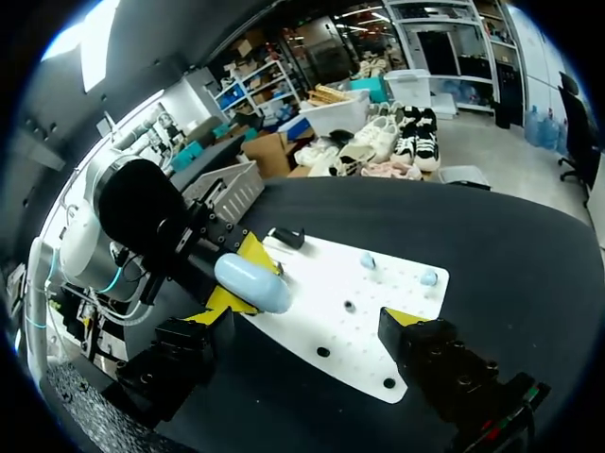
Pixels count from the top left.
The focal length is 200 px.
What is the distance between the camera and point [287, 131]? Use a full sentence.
The z-distance from the camera to point [287, 131] is 190.0 centimetres.
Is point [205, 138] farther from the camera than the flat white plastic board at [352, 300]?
yes
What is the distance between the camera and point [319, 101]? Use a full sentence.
The camera sees point [319, 101] at a depth of 108.1 centimetres.
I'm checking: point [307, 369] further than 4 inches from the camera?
yes
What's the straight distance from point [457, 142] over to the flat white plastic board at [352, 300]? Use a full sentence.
distance from point [457, 142] to the flat white plastic board at [352, 300] is roughly 217.6 centimetres
